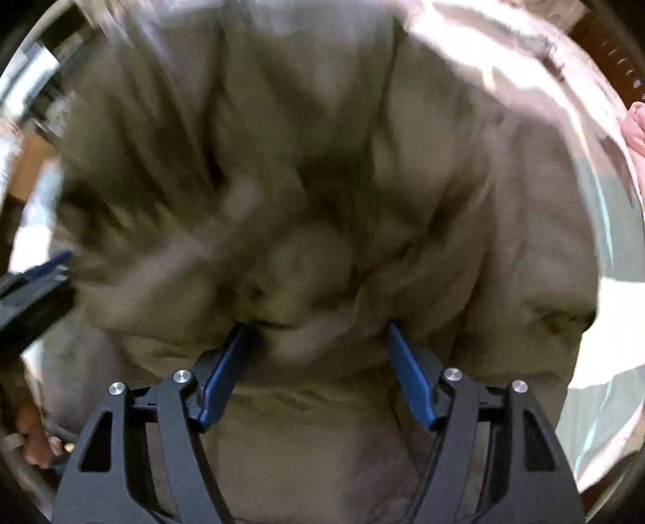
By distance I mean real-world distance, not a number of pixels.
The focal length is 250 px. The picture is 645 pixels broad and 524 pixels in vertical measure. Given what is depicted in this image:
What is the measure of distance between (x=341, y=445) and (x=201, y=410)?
117mm

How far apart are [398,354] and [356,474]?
105 millimetres

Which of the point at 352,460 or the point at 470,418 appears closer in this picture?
the point at 470,418

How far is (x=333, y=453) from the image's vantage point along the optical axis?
0.436 ft

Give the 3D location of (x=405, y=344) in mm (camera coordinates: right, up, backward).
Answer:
(38, -35, -101)

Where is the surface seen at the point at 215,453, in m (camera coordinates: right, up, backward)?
(-0.076, -0.139, -0.133)

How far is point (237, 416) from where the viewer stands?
0.475 feet

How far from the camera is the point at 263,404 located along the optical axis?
149mm

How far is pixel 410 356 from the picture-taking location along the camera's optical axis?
0.304 feet

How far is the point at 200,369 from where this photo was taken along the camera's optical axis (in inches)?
3.18

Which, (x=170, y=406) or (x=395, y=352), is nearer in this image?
(x=170, y=406)

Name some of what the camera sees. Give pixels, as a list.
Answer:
- pink cloth (637, 129)

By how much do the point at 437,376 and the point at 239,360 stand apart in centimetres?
8.4

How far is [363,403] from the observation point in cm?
14.7

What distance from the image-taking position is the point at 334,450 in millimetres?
134

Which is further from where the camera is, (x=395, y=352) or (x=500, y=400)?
(x=395, y=352)

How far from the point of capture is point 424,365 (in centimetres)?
8.6

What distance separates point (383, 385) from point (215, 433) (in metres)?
0.127
